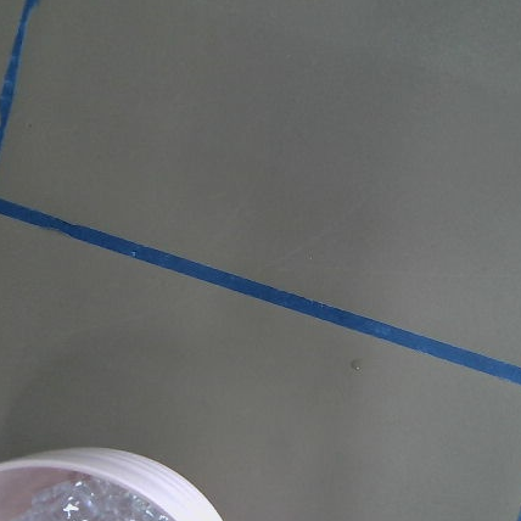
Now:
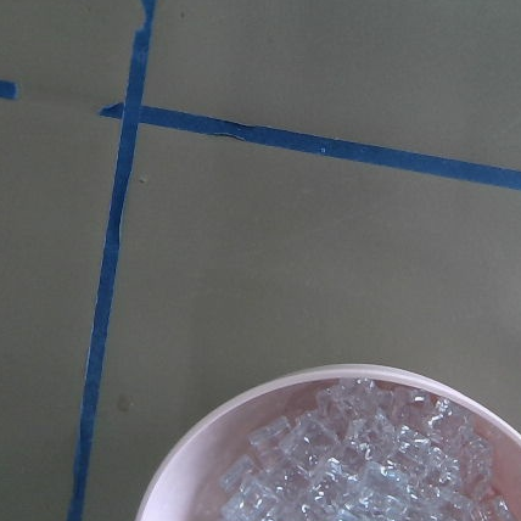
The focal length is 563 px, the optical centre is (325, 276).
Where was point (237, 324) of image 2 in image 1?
[48, 392]
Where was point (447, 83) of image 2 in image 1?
[240, 212]
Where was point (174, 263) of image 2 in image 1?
[1, 332]
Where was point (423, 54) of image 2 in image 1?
[222, 185]
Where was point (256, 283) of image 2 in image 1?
[67, 358]
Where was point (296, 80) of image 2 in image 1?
[117, 192]
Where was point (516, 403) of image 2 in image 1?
[275, 493]
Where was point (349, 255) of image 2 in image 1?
[147, 345]
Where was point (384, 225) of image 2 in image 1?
[177, 324]
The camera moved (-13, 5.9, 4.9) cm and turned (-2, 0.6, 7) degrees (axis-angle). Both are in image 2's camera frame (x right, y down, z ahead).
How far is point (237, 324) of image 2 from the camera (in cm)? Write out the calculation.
In image 1: (48, 392)
Lens distortion: small
Without the rotation = (48, 392) rotated by (2, -0.6, -7) degrees = (58, 405)
Disparity in x = 58 - 237 = -179 px
Pixels from centre = 58 - 325 = -267 px
Depth = (focal length * move right - pixels from centre * move ahead) / disparity = (563 * (-13) - (-267) * 4.9) / (-179) = (-7319 - (-1308.3)) / (-179) = -6010.7 / (-179) = 33.6 cm
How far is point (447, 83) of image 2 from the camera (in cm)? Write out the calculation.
In image 1: (240, 212)
Lens distortion: small
Without the rotation = (240, 212) rotated by (2, -0.6, -7) degrees = (225, 203)
Disparity in x = 225 - 447 = -222 px
Pixels from centre = 225 - 325 = -100 px
Depth = (focal length * move right - pixels from centre * move ahead) / disparity = (563 * (-13) - (-100) * 4.9) / (-222) = (-7319 - (-490)) / (-222) = -6829 / (-222) = 30.8 cm
